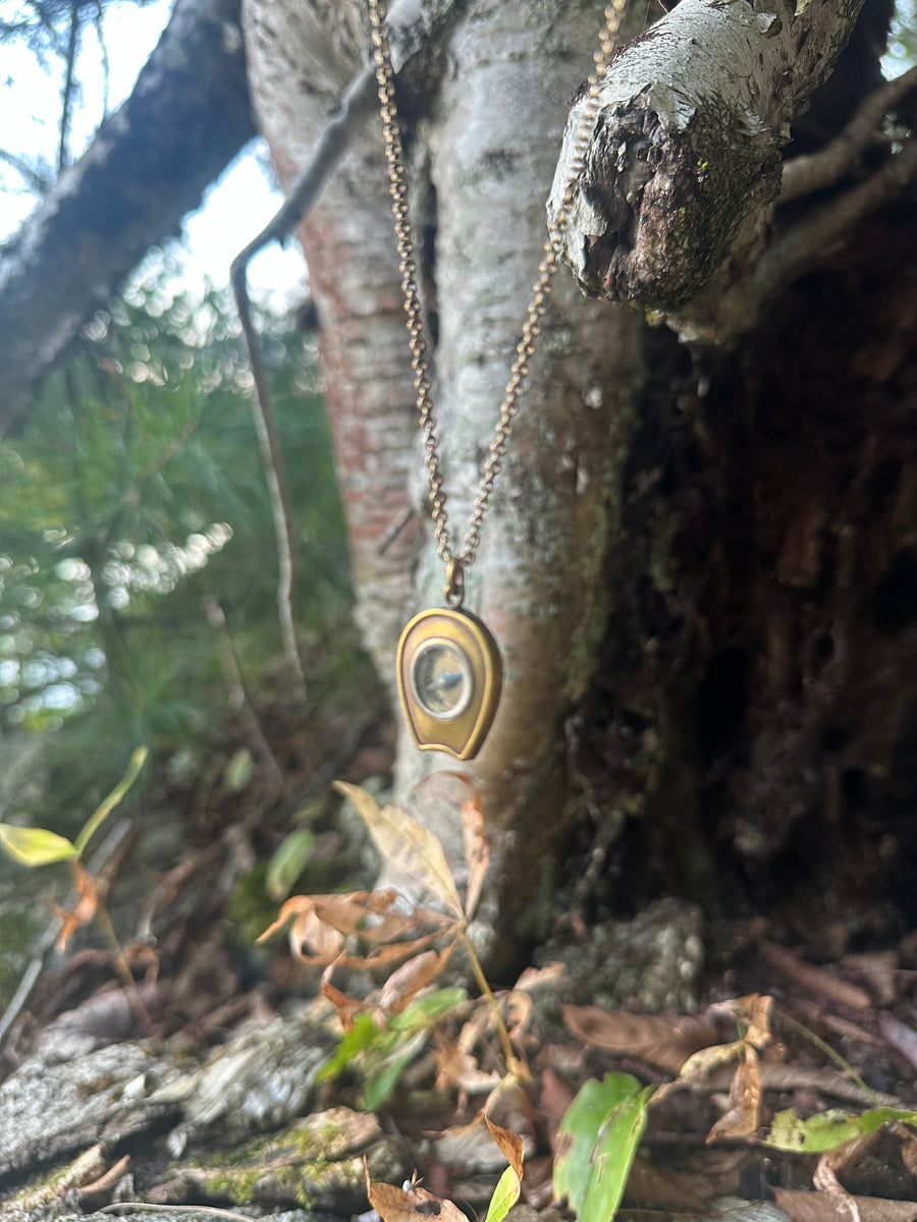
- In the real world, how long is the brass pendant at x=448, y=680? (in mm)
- Best guess, 32 mm.
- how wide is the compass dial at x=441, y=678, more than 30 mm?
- nope
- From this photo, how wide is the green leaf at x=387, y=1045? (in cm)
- About 1.4 cm.
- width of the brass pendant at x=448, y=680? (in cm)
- 2.2 cm, roughly.
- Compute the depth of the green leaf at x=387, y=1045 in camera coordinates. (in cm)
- About 21.4 cm.
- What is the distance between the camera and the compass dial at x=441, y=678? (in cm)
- The camera is 21.8 cm from the compass dial at x=441, y=678.
